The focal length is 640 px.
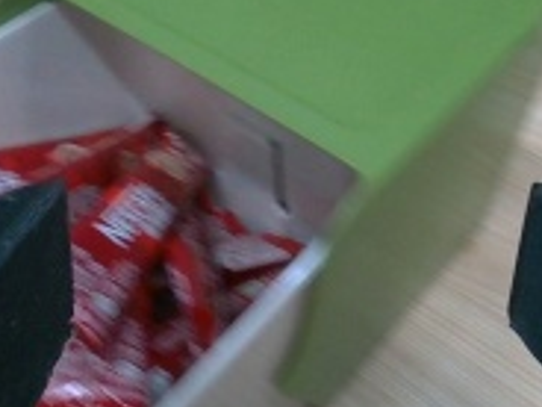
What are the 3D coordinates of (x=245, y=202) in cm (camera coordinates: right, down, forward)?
(-1.0, -0.1, 25.4)

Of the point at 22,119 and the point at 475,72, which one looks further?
the point at 22,119

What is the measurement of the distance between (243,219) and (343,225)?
0.117 m

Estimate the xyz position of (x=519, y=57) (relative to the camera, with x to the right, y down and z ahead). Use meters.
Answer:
(0.072, -0.042, 0.190)

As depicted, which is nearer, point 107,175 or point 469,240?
point 107,175

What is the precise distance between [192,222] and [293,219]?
0.048 meters

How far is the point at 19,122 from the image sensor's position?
0.222m

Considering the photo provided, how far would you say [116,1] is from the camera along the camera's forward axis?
190mm

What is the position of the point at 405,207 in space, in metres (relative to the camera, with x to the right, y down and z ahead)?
(0.035, 0.001, 0.174)

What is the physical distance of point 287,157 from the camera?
8.77 inches

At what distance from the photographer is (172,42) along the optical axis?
0.175 meters

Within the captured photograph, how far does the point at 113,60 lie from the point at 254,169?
67mm

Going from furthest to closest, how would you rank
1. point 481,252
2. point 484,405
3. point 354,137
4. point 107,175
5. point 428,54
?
point 481,252
point 484,405
point 107,175
point 428,54
point 354,137

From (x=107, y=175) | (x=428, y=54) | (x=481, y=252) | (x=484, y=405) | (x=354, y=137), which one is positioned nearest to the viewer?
(x=354, y=137)

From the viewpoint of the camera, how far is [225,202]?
0.848 feet

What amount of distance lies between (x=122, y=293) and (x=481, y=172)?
0.140 metres

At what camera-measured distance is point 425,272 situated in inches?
9.96

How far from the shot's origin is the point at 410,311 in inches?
10.71

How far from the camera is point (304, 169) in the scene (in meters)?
0.224

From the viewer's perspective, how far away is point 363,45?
18.3 cm

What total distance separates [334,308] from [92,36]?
0.422 ft

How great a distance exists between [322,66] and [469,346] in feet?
0.472

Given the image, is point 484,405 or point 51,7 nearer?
point 51,7
